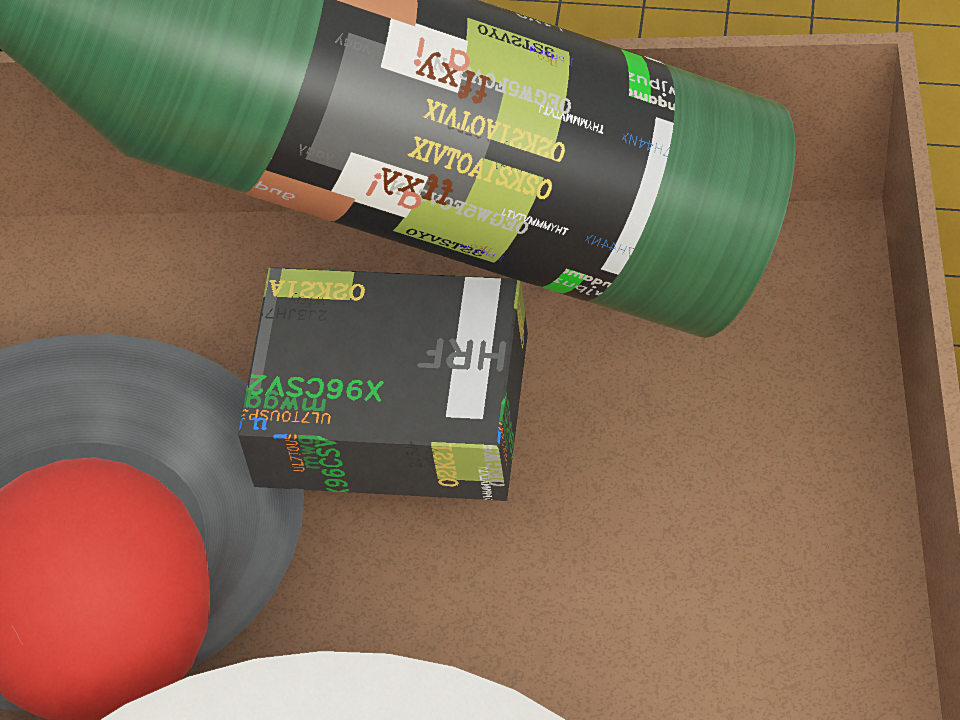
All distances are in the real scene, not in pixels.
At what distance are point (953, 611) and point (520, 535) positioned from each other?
0.146 m

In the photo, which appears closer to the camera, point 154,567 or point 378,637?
point 154,567

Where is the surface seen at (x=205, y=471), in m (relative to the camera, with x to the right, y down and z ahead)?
(-0.086, 0.035, 0.907)

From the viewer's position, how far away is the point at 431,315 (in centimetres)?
87.8

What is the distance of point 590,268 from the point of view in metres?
0.855

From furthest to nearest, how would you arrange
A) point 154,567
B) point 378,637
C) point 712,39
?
point 712,39 > point 378,637 > point 154,567

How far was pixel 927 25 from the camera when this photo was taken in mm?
1044

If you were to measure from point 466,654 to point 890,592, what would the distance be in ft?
0.426

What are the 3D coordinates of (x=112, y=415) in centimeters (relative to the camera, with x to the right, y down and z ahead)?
(-11.7, 1.8, 92.2)

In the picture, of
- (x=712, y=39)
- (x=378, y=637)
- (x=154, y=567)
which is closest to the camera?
(x=154, y=567)

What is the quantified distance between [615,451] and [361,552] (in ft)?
0.289

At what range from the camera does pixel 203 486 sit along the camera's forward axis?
905 mm

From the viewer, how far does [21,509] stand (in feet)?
2.607

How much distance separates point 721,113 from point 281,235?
0.620 ft

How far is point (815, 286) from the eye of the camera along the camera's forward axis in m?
0.959

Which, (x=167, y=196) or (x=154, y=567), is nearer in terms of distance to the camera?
(x=154, y=567)

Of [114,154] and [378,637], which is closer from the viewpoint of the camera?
[378,637]

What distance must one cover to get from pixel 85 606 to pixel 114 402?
0.495ft

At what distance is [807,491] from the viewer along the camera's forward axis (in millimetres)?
903

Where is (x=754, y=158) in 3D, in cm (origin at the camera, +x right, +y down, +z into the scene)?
(8.1, -6.0, 85.5)

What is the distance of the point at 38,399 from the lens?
3.030 ft

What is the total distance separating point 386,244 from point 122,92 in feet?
0.600

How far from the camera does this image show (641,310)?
873mm
